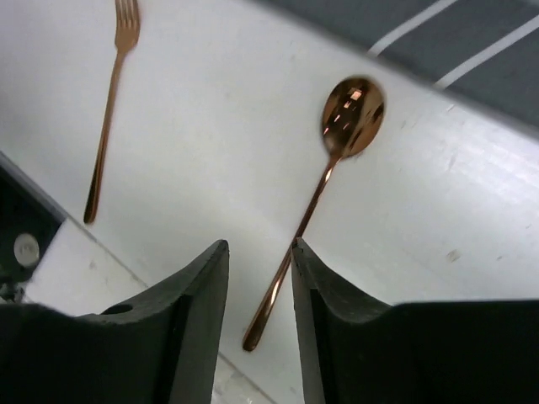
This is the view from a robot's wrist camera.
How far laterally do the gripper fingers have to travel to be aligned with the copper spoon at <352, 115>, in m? Right 0.058 metres
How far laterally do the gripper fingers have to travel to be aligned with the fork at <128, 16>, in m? Left 0.116 metres
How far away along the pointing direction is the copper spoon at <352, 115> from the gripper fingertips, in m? Approx. 0.098 metres
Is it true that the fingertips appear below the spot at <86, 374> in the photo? No
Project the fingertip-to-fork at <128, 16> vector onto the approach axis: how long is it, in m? Approx. 0.224 metres
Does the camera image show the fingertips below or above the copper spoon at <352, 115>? Below
